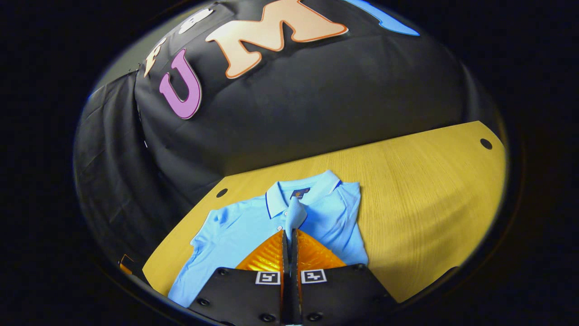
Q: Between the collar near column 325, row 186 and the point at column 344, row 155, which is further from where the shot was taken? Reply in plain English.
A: The more distant is the point at column 344, row 155.
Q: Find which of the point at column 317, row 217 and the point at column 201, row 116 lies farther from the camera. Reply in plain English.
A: The point at column 201, row 116 is the more distant one.
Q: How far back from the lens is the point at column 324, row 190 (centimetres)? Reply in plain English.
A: The depth is 27.2 centimeters.
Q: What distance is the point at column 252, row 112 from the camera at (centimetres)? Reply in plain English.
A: Roughly 37.2 centimeters.
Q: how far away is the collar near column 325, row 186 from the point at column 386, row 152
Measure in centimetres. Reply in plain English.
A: ~17.4 centimeters
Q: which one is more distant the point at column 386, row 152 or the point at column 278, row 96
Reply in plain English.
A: The point at column 278, row 96, it's more distant.
